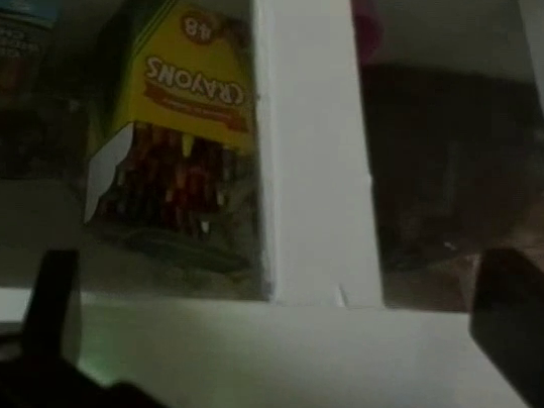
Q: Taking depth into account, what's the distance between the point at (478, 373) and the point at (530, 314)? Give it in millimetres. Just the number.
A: 39
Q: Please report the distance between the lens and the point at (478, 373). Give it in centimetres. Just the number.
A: 18.4
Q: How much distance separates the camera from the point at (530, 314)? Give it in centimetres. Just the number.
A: 15.0
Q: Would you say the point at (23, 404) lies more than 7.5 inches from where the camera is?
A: No
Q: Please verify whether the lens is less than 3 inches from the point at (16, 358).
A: No
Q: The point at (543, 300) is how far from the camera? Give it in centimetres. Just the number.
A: 14.6
